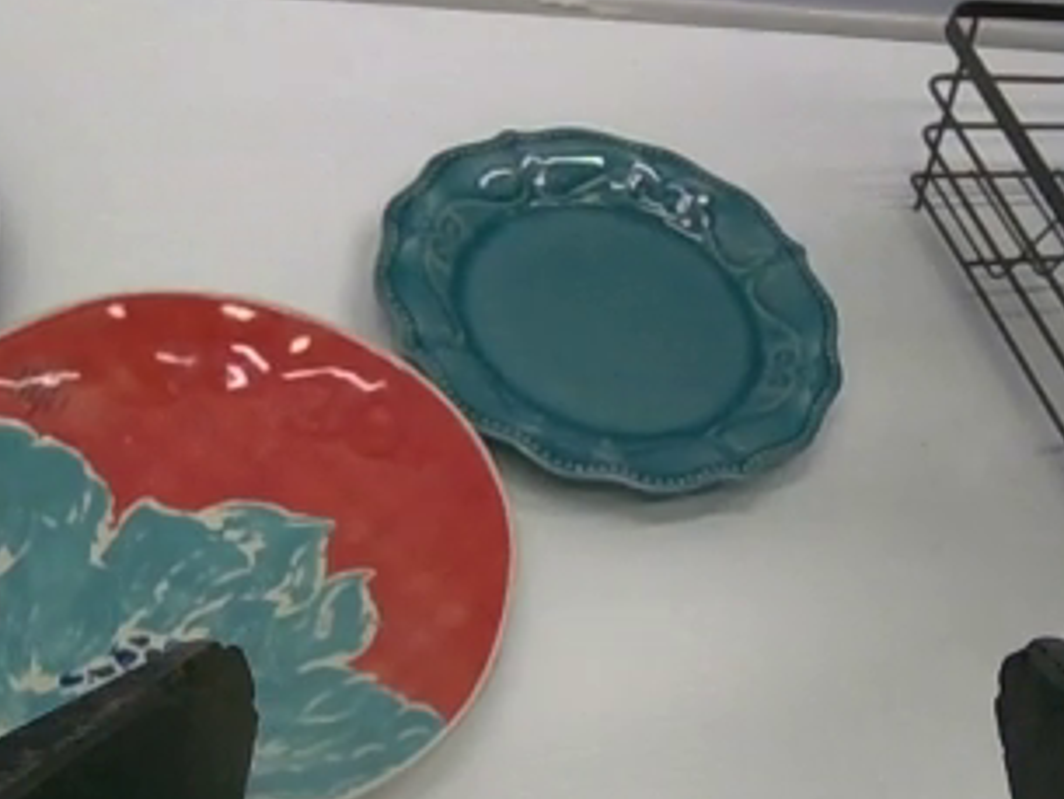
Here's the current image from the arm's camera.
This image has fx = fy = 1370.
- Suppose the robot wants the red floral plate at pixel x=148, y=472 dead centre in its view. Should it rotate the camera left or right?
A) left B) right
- A
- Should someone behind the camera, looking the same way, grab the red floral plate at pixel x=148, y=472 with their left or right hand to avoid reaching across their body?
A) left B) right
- A
